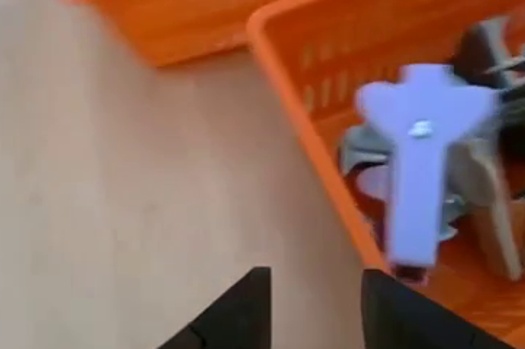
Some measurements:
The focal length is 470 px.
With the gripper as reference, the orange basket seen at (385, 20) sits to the right.
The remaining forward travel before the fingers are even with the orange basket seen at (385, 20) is 75 millimetres.
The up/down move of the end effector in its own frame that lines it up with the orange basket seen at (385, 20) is 60 millimetres up.
